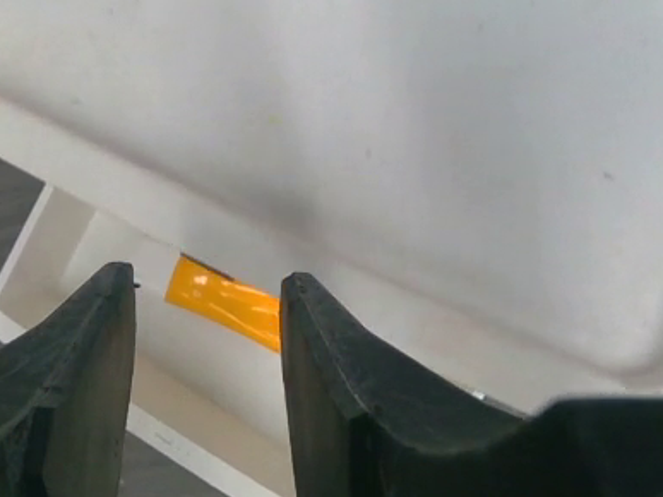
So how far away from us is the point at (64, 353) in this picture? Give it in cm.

9.4 cm

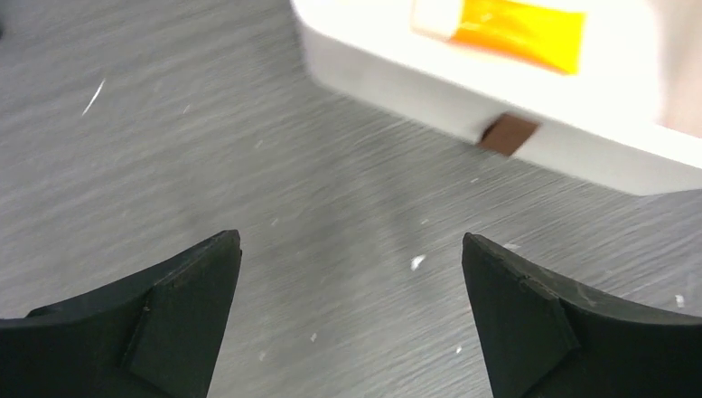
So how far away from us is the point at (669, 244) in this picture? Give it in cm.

26.7 cm

